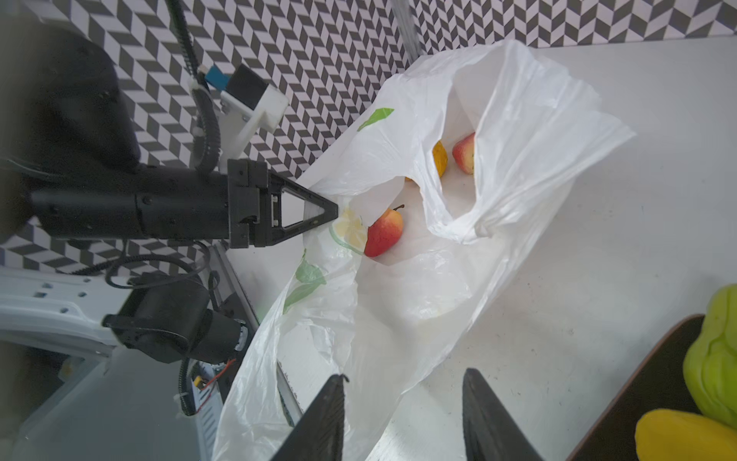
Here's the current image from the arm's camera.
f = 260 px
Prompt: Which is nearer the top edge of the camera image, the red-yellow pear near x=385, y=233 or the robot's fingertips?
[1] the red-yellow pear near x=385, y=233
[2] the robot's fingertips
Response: 1

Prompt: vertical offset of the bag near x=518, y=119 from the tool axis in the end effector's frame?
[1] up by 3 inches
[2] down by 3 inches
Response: 1

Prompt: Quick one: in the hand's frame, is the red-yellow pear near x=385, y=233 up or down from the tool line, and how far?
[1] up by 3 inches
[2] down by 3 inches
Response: 2

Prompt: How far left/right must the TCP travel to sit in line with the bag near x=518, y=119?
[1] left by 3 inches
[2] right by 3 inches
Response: 2

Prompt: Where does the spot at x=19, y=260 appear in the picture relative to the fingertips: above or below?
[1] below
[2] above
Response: 2

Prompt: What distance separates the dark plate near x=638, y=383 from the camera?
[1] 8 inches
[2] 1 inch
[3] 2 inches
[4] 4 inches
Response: 1

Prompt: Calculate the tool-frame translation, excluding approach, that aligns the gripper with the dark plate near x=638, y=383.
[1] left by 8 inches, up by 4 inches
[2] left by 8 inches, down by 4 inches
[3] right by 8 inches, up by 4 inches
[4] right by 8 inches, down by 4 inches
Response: 4

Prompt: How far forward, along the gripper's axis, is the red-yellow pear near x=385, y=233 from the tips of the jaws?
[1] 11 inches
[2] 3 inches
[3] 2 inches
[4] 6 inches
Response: 1

